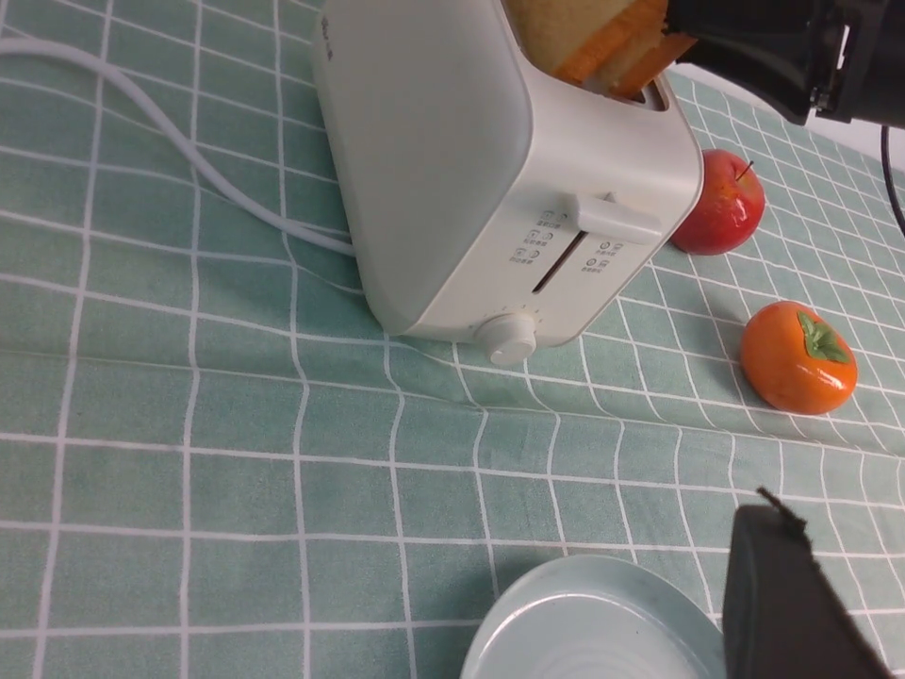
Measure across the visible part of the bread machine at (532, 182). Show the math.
Actual size ≈ 18.6 cm
Endpoints: (339, 182), (700, 182)
Apparent size = 700 - 339 = 361 px
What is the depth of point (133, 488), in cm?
33.2
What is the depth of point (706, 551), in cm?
52.2
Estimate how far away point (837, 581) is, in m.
0.588
